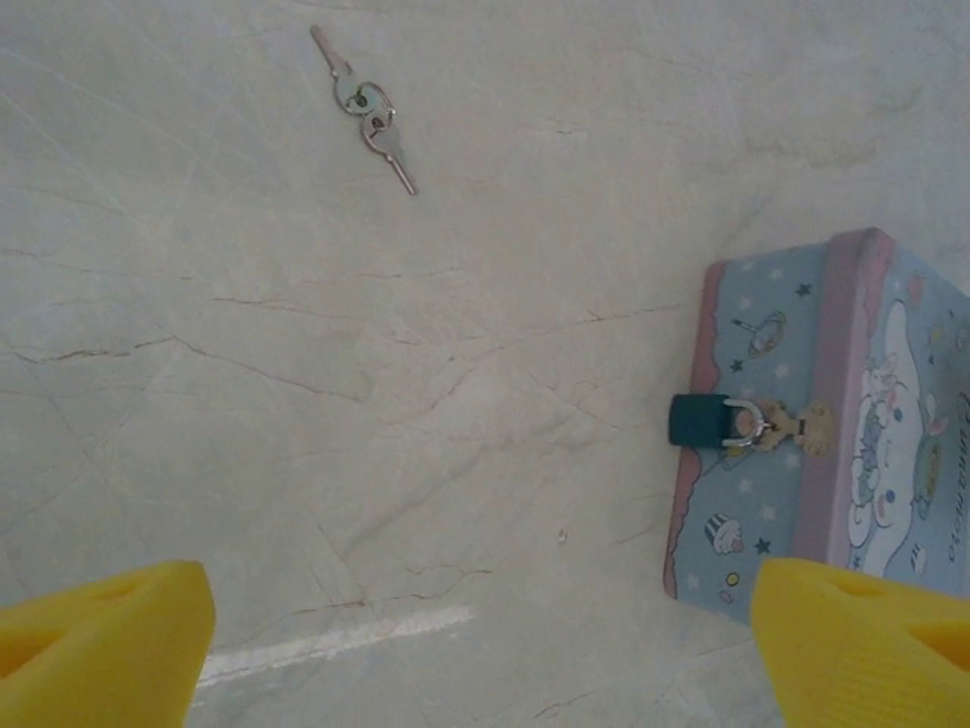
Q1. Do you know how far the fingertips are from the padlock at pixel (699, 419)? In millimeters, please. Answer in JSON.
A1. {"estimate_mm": 203}

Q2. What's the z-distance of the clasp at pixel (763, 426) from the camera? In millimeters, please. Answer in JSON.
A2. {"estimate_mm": 248}

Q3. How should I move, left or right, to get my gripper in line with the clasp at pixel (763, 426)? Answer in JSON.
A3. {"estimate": "right"}

